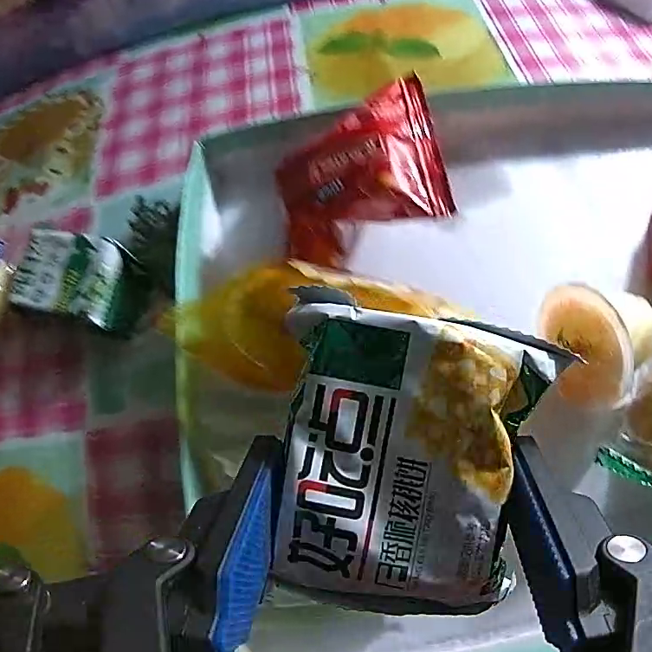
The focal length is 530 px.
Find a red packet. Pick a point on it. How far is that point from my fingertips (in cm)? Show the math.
Where the fingertips would meet: at (387, 451), depth ≈ 13.1 cm
Red packet: at (379, 164), depth ≈ 18.6 cm
Ahead = object depth - fingertip depth = 18.6 - 13.1 = 5.5 cm
Right of the fingertips ≈ -0.3 cm
Down from the fingertips ≈ -8.8 cm
Distance = sqrt(ahead^2 + right^2 + down^2) = sqrt(5.5^2 + (-0.3)^2 + (-8.8)^2) = 10.4 cm
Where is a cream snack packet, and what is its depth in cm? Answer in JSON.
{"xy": [408, 411], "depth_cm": 10.6}
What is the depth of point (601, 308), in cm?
17.1
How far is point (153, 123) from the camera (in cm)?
27.6
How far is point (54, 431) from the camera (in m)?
0.208
